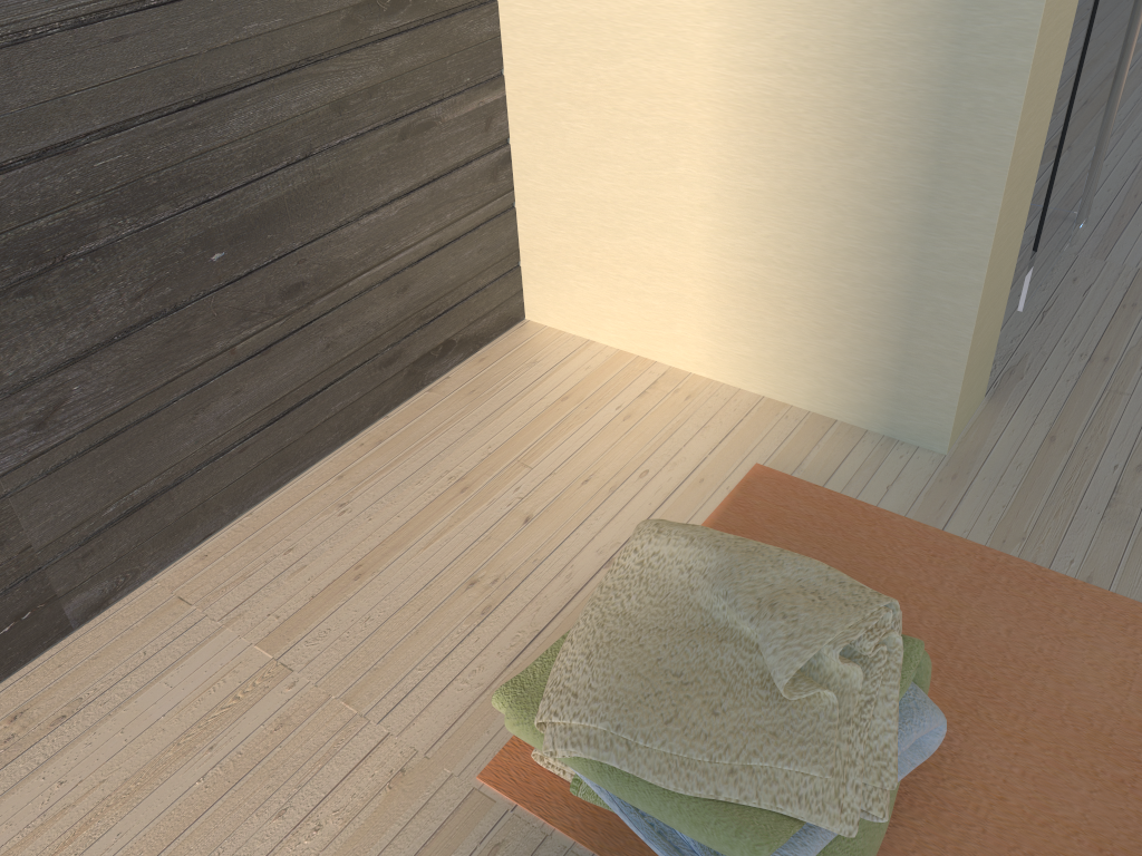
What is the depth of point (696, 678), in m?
1.047
